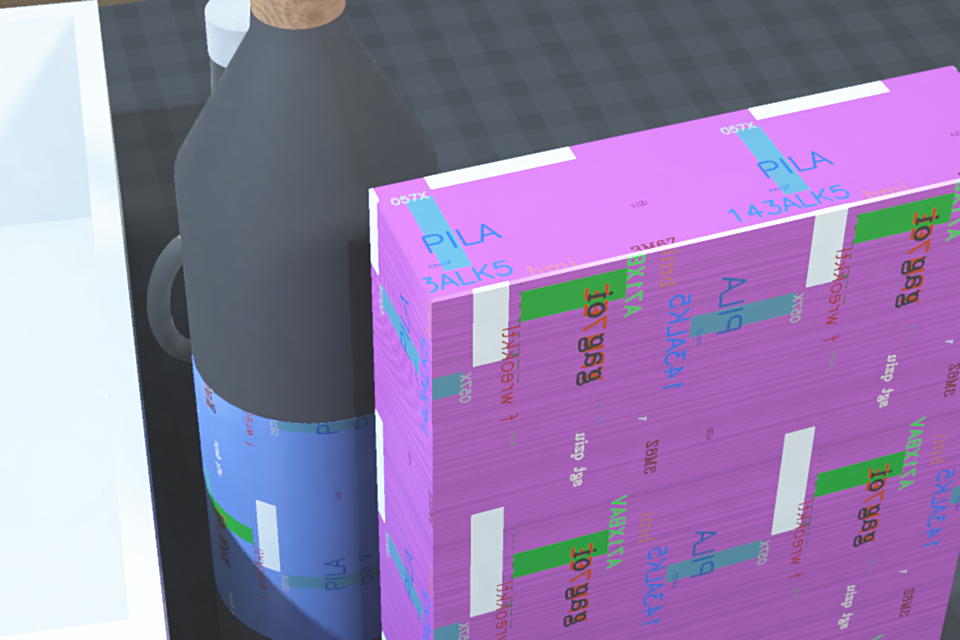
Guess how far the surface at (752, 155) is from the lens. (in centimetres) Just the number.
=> 66
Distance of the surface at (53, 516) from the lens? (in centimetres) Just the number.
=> 91
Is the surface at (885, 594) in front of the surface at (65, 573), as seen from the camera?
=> yes
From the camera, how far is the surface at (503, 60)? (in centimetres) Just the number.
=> 119
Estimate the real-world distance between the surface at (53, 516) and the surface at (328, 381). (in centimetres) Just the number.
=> 24
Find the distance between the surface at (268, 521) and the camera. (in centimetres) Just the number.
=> 77
